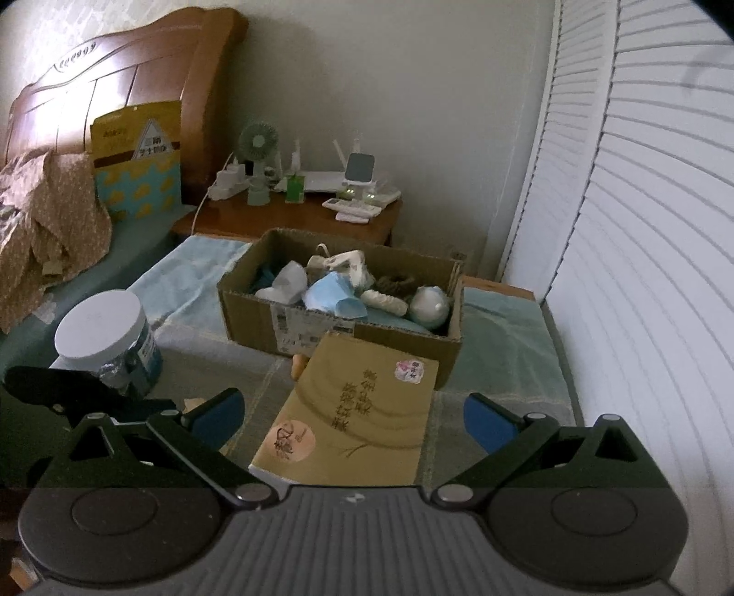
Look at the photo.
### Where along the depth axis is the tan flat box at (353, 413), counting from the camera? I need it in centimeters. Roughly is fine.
21 cm.

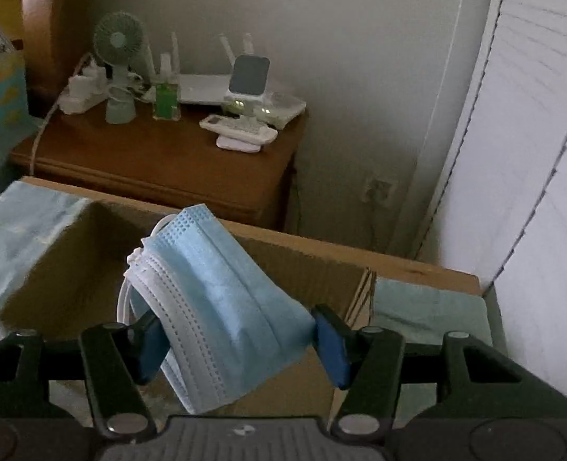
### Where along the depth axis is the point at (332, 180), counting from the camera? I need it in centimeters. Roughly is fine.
94 cm.

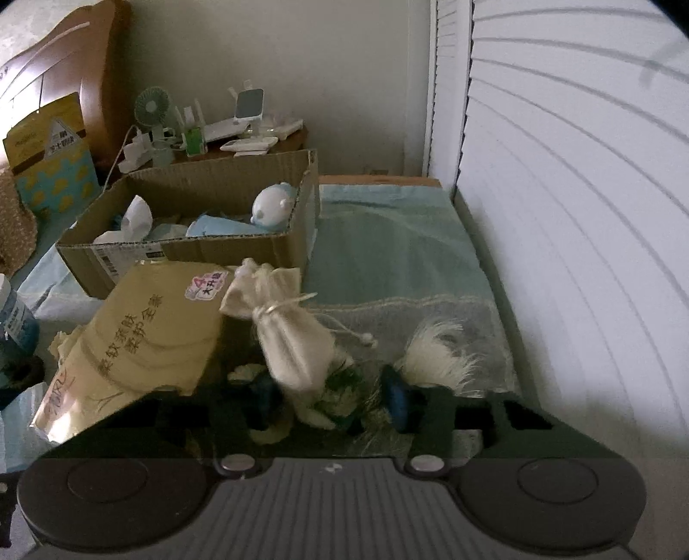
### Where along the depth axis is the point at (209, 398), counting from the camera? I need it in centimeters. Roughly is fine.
9 cm.

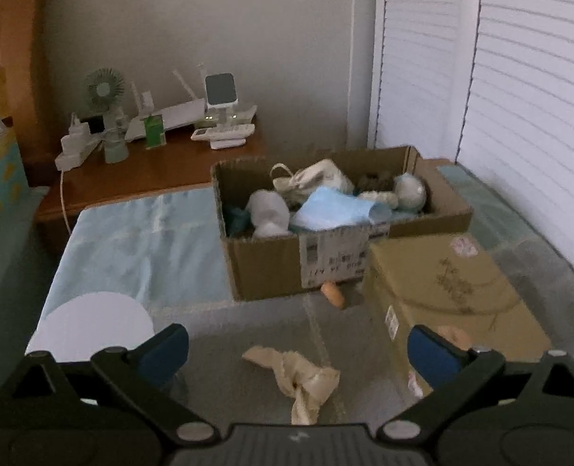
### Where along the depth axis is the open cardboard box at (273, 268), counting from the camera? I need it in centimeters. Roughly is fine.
27 cm.

